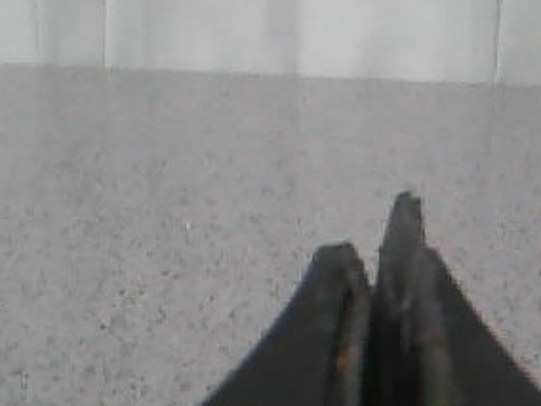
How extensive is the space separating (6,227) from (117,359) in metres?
0.14

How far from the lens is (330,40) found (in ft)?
2.47

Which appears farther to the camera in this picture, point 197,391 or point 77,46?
point 77,46

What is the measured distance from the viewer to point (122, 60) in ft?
2.57

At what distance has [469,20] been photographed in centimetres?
72.8

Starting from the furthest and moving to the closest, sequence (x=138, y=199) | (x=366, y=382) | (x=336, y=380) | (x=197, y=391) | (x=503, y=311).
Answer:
(x=138, y=199) → (x=503, y=311) → (x=197, y=391) → (x=366, y=382) → (x=336, y=380)

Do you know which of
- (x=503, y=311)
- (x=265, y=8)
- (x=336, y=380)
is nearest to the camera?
(x=336, y=380)

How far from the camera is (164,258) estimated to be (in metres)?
0.44

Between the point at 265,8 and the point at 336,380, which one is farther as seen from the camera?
the point at 265,8

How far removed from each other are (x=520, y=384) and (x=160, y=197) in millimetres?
431

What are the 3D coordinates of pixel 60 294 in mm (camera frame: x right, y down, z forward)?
(-85, 36, 405)

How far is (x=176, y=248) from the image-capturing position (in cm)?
44.6

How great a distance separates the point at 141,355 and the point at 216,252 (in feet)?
0.30

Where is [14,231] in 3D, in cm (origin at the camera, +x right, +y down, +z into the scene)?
(-12.0, 1.2, 46.8)

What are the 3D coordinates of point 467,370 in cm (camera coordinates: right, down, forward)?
(1.9, 1.6, 8.9)

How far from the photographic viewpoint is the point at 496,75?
74.3 cm

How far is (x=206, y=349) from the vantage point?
1.178 feet

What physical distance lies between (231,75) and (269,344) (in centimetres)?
68.7

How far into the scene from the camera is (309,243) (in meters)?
0.45

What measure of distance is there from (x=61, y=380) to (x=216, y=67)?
46.5 centimetres

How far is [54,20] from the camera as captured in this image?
0.77 m
